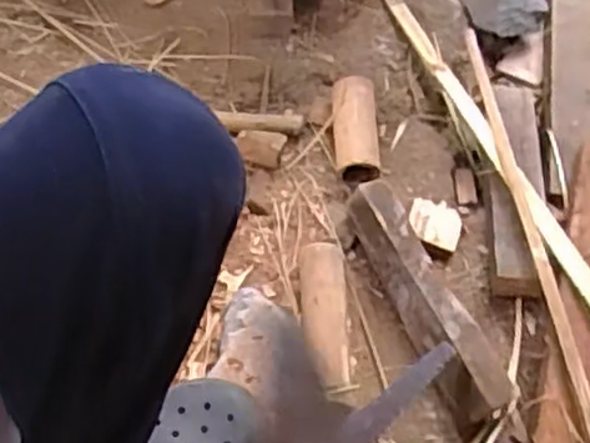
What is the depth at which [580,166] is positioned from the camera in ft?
3.33

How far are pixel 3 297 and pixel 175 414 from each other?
411 millimetres

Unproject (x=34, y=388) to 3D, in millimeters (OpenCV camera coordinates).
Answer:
(-122, 78, 364)

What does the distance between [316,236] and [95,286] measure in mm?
630

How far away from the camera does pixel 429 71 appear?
1136 mm

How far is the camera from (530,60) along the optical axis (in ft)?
3.91

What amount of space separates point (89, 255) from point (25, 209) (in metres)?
0.03

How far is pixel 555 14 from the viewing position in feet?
3.87

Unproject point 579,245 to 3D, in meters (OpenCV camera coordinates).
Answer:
(0.308, 0.025, 0.947)

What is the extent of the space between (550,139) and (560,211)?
0.380 ft

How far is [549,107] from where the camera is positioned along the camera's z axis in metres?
1.13

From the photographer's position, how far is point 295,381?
0.23m

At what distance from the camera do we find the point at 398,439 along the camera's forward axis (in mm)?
886

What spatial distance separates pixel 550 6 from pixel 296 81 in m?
0.37

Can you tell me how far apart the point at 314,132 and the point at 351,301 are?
0.24 metres

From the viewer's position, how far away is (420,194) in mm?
1031

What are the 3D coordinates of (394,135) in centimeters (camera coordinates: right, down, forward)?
(12.7, -11.4, 109.4)

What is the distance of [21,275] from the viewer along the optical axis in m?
0.34
